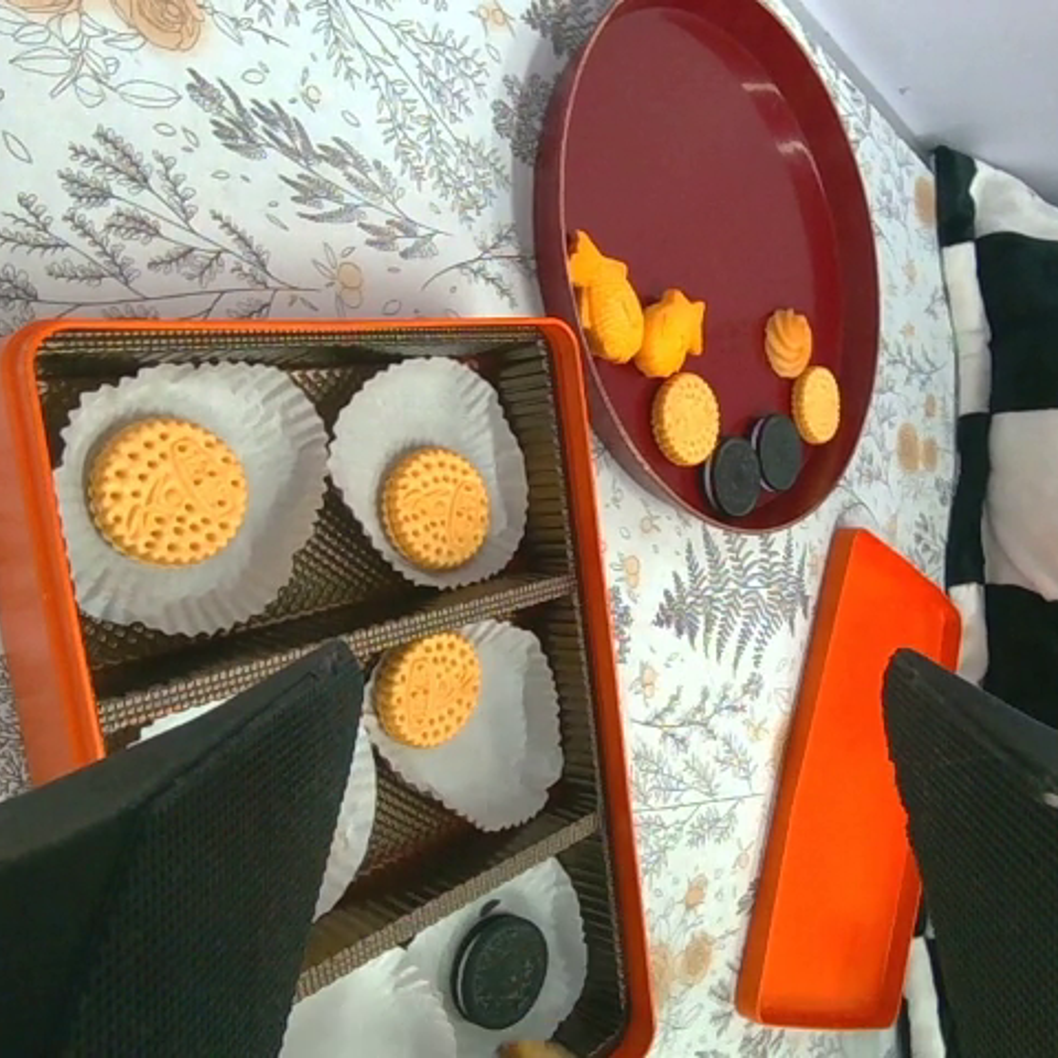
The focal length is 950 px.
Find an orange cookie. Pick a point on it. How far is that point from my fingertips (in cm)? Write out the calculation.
Where the fingertips would meet: pixel (623, 658), depth ≈ 14.9 cm
Orange cookie: pixel (168, 490), depth ≈ 29.8 cm
Forward = object depth − fingertip depth = 29.8 − 14.9 = 14.9 cm
Right of the fingertips ≈ -14.6 cm
Down from the fingertips ≈ -3.4 cm
Straight-line distance = √(forward² + right² + down²) = √(14.9² + (-14.6)² + (-3.4)²) = 21.1 cm
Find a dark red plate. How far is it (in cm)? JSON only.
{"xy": [693, 166], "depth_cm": 52.5}
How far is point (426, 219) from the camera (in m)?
0.393
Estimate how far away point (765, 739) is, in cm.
58.5
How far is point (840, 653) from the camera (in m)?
0.650
